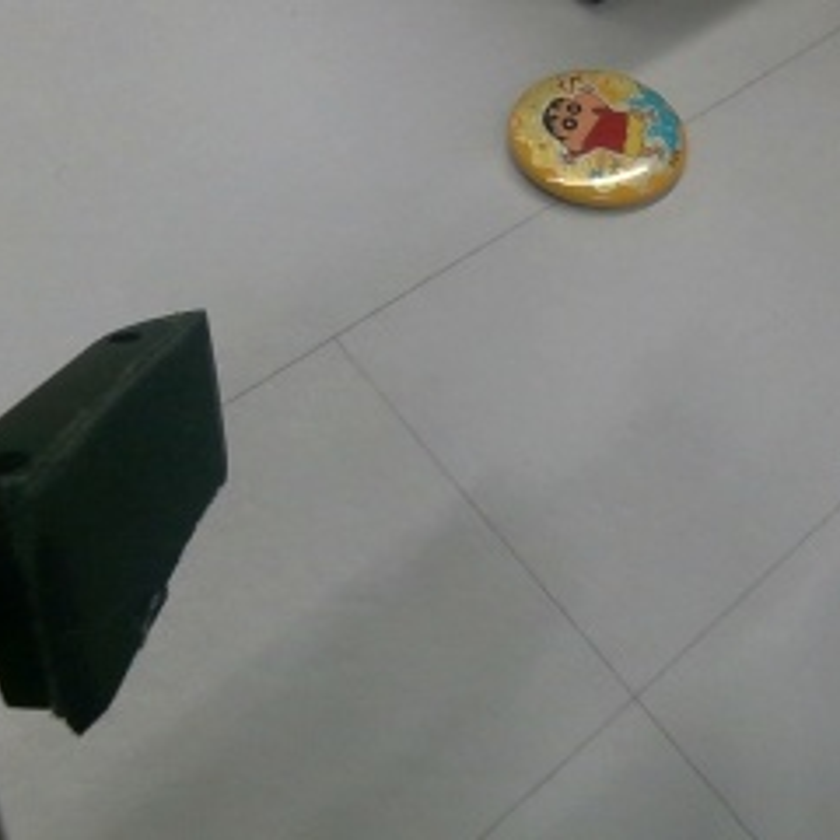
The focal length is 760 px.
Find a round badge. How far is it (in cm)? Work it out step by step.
Location: (596, 127)
Edges: (509, 138), (684, 138)
Apparent size = 684 - 509 = 175 px
Physical size ≈ 4.2 cm
Depth = focal length · physical size / apparent size = 760 · 4.2 / 175 = 18.2 cm
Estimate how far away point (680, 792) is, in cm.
12.0
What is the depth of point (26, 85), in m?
0.19
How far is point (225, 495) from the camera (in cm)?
14.1
